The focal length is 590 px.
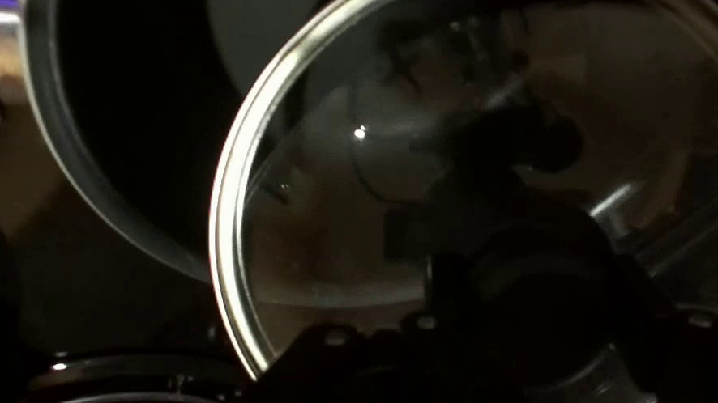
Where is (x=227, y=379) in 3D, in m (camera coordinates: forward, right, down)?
(0.374, -0.081, 0.111)

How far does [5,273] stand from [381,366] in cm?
23.9

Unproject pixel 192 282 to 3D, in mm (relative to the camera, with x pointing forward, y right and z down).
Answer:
(321, -86, 43)

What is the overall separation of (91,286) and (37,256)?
0.029m

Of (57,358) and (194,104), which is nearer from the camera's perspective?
(194,104)

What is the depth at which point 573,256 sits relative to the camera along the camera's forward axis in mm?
146

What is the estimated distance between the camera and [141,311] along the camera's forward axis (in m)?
0.327

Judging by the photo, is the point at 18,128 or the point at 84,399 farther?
the point at 84,399

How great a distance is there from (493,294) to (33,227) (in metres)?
0.220

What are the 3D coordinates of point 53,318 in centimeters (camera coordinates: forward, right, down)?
(31.5, -15.2, 6.0)

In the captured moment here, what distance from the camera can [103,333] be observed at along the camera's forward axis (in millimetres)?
332

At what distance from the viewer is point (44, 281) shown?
29.9cm

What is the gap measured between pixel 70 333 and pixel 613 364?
0.279 meters

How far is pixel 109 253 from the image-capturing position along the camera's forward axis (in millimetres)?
297

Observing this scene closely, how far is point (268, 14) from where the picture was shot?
23.3 centimetres

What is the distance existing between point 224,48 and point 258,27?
15 mm

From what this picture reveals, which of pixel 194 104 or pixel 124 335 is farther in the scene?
pixel 124 335

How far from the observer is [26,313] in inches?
12.19

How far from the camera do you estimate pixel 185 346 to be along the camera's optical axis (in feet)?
1.159

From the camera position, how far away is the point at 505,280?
14.5 cm

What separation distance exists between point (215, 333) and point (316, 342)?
25.0 centimetres
